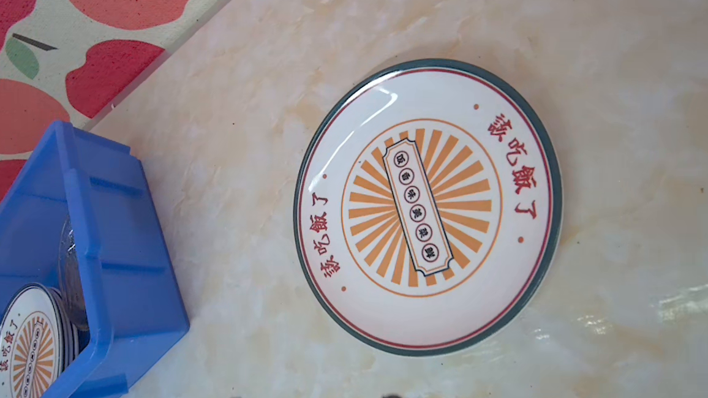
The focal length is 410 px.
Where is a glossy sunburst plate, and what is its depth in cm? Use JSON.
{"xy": [429, 182], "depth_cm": 27.3}
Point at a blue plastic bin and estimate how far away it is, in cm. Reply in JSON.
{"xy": [82, 180], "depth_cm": 37.9}
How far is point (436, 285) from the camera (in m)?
0.26
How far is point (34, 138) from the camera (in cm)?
65.5
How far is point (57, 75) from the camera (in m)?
0.55
